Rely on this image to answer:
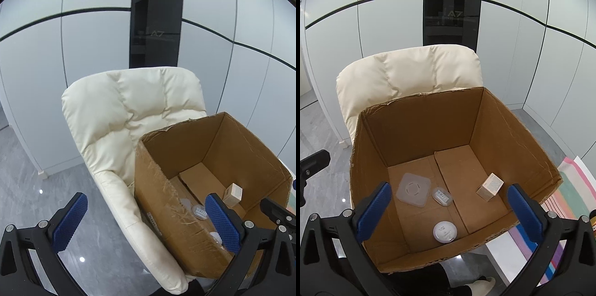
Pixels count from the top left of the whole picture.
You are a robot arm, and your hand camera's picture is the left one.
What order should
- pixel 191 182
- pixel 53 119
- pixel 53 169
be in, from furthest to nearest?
pixel 53 169
pixel 53 119
pixel 191 182

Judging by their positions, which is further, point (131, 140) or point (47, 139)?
point (47, 139)

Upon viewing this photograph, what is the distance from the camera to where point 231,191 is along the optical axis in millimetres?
348

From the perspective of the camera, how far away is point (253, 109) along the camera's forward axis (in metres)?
1.076

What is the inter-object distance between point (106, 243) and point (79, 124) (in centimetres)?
64.7

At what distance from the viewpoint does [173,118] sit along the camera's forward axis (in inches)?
19.93

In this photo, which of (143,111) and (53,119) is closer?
(143,111)

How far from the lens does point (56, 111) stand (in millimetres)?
663

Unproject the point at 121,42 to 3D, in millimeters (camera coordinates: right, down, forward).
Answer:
(-142, -595, 608)

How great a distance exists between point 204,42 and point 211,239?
1.250 metres

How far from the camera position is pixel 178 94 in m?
0.471

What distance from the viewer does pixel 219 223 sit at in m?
0.076

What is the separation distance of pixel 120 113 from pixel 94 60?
1.621ft

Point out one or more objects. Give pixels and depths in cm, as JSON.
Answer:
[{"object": "box", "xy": [210, 159], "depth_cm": 45.7}]

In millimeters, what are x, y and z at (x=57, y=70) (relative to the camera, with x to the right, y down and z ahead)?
(-466, -410, 528)

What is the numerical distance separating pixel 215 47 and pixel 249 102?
62.6 cm

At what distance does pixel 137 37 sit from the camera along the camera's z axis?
0.627 m

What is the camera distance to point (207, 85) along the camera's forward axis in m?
1.167
